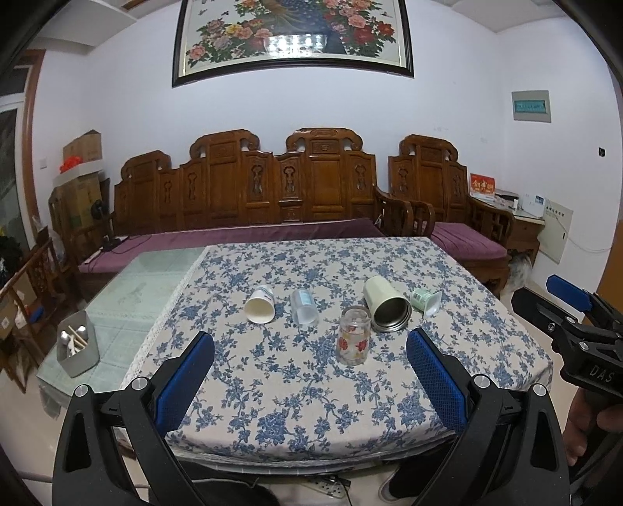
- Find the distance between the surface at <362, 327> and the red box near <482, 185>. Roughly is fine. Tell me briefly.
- roughly 190 cm
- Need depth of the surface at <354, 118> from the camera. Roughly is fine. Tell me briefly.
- The camera is 142 cm from the surface at <354, 118>.
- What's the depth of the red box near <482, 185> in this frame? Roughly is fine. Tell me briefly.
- 153 cm, roughly.
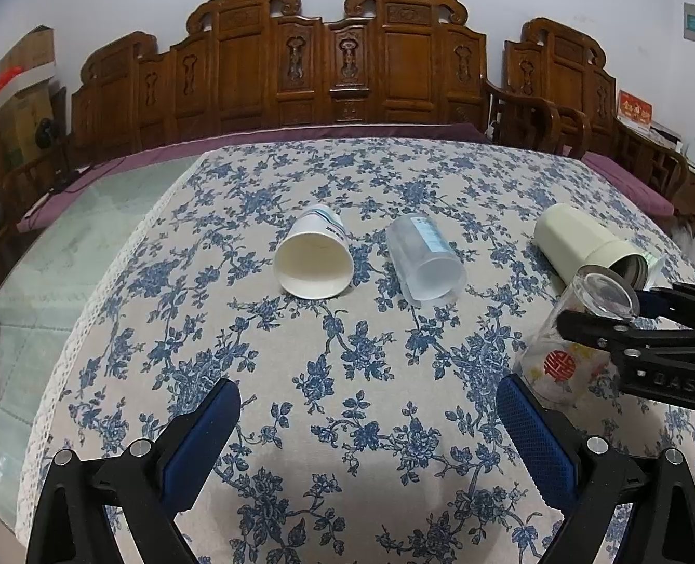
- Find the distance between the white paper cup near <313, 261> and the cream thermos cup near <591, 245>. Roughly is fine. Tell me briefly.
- roughly 26 cm
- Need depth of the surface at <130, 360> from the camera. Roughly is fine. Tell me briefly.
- The camera is 24 cm from the surface at <130, 360>.
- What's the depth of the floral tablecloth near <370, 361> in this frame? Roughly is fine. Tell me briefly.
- 24 cm, roughly.
